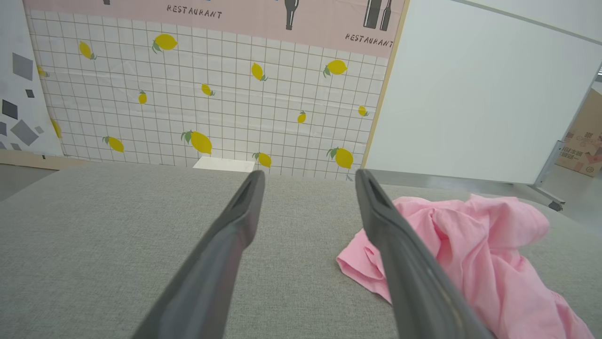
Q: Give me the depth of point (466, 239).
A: Close to 21.6 centimetres.
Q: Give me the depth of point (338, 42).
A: Close to 78.2 centimetres.
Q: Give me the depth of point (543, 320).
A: Close to 18.2 centimetres.
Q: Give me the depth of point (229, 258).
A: Close to 7.0 centimetres.
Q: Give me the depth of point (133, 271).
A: Close to 22.1 centimetres.
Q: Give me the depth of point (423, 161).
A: Close to 115.6 centimetres.
